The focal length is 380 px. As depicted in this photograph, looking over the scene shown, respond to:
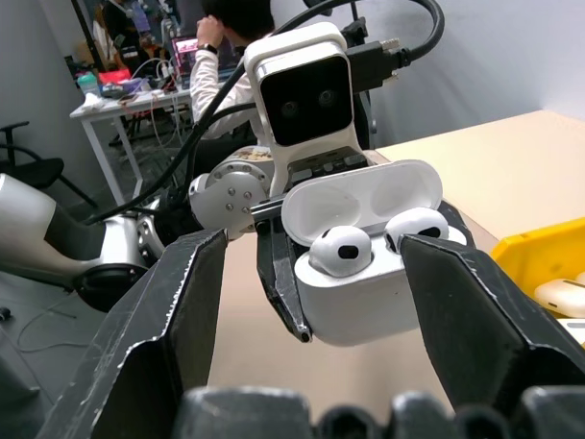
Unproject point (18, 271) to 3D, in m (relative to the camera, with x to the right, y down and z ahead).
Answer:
(-0.204, 0.039, 0.277)

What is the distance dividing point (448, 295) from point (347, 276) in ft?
0.127

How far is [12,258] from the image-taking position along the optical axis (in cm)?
26.4

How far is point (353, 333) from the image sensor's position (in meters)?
0.121

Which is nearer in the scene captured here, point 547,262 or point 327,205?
point 327,205

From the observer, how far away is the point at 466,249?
7.9cm

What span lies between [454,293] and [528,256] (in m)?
0.312

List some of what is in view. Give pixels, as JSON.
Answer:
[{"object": "person", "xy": [225, 34]}]

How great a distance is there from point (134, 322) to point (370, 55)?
155mm

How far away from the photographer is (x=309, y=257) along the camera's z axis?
0.122 m

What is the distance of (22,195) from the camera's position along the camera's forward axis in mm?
265

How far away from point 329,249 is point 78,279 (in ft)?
0.846

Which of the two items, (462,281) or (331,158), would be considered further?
(331,158)

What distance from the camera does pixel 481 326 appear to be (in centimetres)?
6.8

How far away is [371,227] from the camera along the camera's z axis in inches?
5.56

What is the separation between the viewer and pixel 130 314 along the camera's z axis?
0.062 m

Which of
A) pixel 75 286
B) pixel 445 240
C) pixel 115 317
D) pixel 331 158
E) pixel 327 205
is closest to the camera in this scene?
pixel 115 317

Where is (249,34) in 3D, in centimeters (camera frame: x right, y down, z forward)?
(-12.5, -53.5, 108.8)
